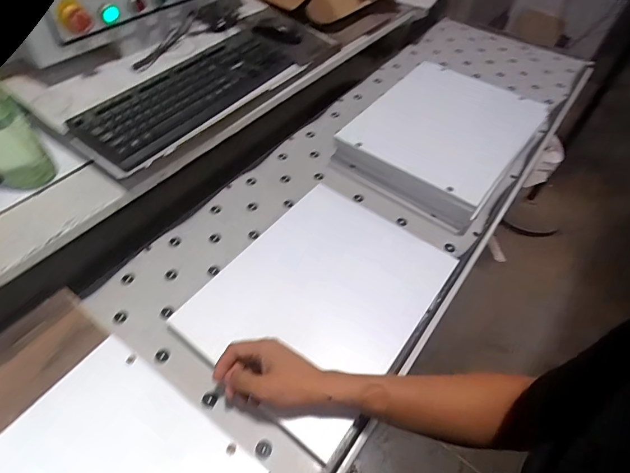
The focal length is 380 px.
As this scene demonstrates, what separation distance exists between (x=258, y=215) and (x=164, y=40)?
1.310 feet

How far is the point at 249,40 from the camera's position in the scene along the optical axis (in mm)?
823

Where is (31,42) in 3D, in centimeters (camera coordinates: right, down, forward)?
(-44.0, -30.1, 59.8)

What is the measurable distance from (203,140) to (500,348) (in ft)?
4.591

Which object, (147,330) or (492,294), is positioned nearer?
(147,330)

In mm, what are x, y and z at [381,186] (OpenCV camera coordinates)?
(134, -99, 769)

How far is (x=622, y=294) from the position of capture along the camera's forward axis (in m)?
1.808

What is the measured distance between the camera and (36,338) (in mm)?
570

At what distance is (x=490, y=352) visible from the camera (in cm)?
152.7

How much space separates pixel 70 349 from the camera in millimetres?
563

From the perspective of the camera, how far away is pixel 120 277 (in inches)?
25.22

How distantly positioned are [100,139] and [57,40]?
0.631ft

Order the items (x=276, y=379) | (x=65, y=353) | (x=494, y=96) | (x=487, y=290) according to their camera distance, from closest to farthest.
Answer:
(x=276, y=379) < (x=65, y=353) < (x=494, y=96) < (x=487, y=290)

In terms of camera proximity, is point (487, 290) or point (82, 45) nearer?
point (82, 45)

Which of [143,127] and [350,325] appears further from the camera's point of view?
[350,325]

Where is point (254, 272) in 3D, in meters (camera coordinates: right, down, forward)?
(-0.108, 0.064, 0.687)

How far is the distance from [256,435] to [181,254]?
1.070 feet

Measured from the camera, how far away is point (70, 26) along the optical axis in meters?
0.614

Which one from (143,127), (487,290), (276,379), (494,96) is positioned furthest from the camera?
(487,290)

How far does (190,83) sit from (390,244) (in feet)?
1.511

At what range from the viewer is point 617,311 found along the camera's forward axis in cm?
177.7

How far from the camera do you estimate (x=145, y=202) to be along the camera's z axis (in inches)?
26.16

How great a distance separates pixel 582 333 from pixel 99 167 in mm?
1950
